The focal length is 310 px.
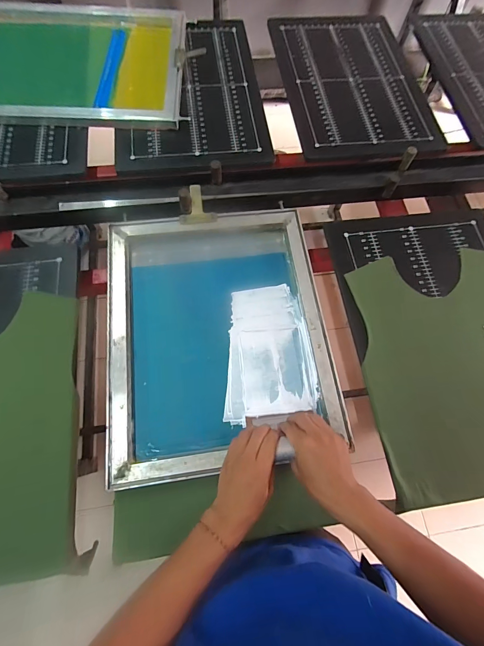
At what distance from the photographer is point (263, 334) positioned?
24.63 inches

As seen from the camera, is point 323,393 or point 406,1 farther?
point 406,1

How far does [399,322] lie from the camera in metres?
0.646

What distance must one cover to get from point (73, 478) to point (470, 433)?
0.721 metres

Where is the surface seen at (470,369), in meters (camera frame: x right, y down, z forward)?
(0.462, 0.093, 0.630)

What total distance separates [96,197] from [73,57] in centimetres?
50.4

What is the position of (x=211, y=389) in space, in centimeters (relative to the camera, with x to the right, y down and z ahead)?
(-5.9, 12.6, 59.2)

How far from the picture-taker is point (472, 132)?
0.844 metres

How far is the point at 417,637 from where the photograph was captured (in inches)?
10.44

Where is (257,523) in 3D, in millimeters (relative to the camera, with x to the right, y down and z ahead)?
(27, 343, 534)

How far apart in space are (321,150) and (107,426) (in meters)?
0.800

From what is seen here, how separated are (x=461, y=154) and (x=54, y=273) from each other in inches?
40.46

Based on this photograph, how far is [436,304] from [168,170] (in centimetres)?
68.8

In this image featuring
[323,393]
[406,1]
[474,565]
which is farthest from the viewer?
[406,1]

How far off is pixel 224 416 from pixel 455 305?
0.535 m

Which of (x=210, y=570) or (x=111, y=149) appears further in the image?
(x=111, y=149)

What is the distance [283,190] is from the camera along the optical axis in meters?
0.741

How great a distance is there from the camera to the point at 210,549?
1.259 ft

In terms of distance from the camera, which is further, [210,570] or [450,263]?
[450,263]

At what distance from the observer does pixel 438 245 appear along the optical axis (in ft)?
2.290

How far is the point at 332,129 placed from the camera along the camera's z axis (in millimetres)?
814

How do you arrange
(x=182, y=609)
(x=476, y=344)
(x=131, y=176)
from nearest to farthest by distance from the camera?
(x=182, y=609) → (x=476, y=344) → (x=131, y=176)

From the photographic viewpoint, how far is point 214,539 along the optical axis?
39.3 cm
